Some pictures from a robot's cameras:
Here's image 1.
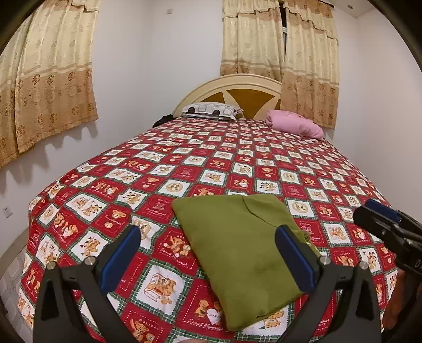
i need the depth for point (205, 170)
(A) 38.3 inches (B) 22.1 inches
(B)
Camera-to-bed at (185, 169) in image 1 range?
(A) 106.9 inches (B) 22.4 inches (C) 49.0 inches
(B)
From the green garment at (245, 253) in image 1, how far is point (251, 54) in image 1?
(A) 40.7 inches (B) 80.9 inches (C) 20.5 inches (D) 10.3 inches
(B)
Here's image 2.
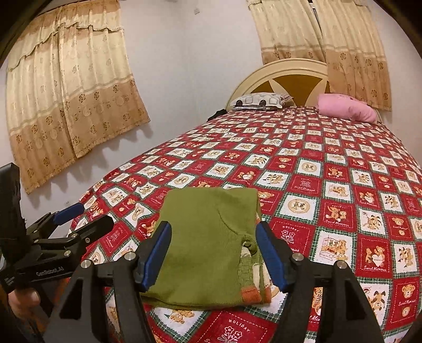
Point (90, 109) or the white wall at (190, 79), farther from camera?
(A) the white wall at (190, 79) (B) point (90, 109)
(A)
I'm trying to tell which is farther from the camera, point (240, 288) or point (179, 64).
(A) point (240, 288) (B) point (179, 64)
(B)
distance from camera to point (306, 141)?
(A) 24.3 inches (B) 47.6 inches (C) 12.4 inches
(A)
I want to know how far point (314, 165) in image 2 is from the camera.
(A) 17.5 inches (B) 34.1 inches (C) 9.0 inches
(A)
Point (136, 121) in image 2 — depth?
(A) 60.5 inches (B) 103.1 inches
(A)
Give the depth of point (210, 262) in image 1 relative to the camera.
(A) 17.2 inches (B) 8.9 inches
(B)
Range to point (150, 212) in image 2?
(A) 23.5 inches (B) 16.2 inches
(B)
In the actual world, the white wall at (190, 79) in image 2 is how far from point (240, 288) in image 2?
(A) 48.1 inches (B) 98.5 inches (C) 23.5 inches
(B)
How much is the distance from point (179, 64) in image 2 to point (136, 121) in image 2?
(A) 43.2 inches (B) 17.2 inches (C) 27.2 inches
(A)
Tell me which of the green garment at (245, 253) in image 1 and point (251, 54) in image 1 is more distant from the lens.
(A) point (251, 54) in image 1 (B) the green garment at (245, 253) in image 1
(A)
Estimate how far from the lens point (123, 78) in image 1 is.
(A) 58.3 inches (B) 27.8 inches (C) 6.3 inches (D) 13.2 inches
(A)
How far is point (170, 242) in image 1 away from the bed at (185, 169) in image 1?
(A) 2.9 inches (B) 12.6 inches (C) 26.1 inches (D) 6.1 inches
(B)
